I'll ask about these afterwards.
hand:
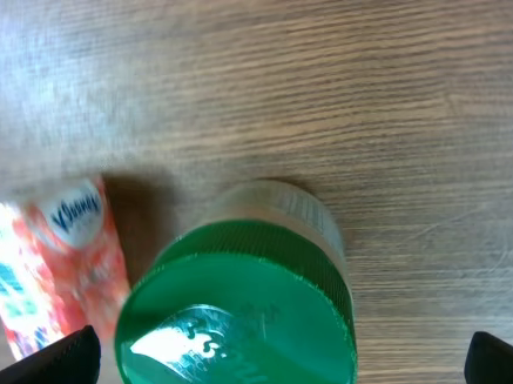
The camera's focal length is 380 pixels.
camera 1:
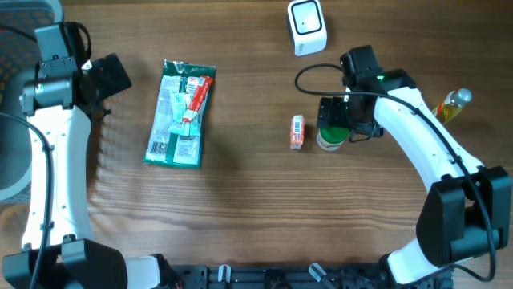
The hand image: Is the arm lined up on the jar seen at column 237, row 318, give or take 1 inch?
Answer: yes
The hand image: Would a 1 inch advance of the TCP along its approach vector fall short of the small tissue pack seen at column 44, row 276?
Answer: yes
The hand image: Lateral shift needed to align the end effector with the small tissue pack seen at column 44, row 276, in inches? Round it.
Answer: 3 inches left
